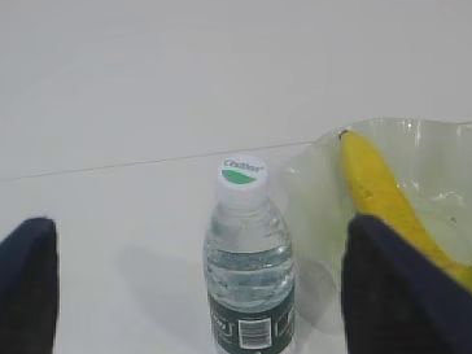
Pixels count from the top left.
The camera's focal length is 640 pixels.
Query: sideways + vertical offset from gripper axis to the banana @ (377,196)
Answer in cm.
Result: right 15.1 / down 19.2
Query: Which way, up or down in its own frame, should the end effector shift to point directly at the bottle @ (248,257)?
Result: down
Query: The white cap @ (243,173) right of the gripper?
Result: yes
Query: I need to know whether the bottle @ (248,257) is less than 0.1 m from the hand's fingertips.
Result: no
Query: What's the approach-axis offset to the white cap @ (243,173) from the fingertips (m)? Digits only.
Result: 0.219
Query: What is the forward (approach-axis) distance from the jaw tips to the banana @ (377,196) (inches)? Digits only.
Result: 14.0
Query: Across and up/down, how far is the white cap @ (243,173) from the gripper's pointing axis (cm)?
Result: right 2.8 / down 9.9
